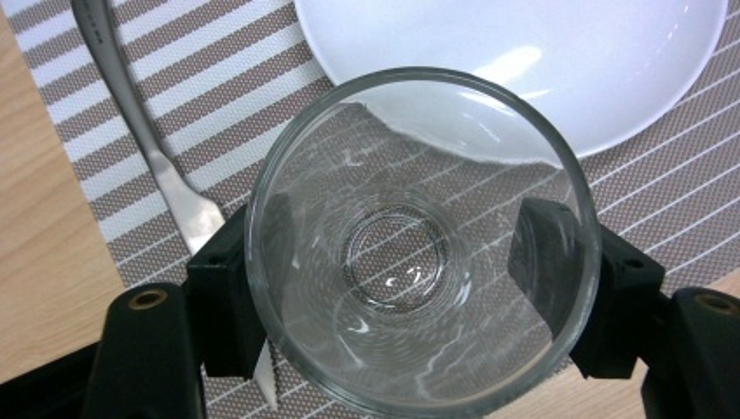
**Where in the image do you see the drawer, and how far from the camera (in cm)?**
I can't see the drawer here.

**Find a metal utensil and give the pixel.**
140,123

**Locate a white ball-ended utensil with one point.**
The camera can't see the white ball-ended utensil from here.

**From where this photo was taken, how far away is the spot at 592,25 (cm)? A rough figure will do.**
Close to 18cm.

